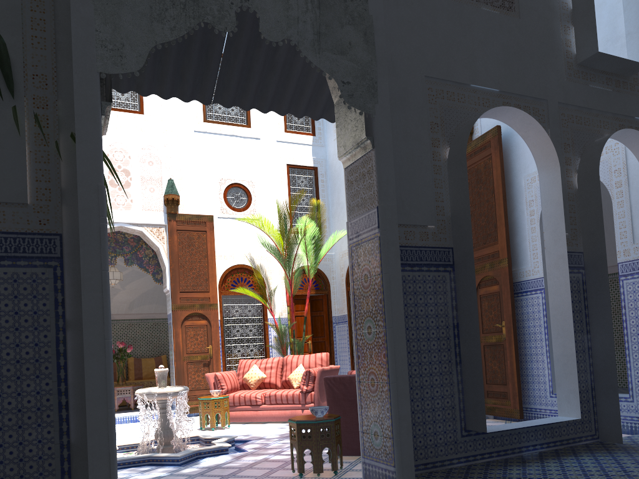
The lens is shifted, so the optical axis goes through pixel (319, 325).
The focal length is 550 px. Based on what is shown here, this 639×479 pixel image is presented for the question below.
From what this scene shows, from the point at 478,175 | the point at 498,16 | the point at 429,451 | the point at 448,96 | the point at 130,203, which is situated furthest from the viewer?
the point at 130,203

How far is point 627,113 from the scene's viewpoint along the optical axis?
3.47 metres

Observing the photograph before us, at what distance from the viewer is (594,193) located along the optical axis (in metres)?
3.14

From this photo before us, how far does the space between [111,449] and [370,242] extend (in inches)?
52.0

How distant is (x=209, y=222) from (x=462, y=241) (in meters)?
4.78

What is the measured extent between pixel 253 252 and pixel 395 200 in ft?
16.6

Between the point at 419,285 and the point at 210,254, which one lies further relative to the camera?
the point at 210,254

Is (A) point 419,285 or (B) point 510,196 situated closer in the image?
(A) point 419,285

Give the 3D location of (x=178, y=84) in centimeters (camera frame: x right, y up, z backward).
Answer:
(-76, 130, -294)

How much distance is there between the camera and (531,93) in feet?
10.2

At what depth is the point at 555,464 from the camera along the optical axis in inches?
104

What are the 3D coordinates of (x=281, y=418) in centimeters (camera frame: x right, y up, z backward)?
(-39, -95, -559)

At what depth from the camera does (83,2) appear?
6.08 ft

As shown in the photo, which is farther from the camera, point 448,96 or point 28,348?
point 448,96

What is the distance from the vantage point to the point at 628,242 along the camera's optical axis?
3.73 meters

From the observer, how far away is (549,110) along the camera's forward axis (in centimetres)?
317

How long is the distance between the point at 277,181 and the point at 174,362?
2.82 metres

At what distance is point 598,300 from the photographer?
10.3 ft

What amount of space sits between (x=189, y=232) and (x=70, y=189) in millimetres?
4861

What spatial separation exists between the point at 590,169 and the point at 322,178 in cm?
498

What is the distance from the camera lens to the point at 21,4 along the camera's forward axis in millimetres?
2032

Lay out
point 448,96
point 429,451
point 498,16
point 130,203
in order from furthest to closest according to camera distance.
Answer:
point 130,203, point 498,16, point 448,96, point 429,451

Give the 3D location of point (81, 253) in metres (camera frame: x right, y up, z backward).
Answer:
(-0.78, 0.24, -1.79)
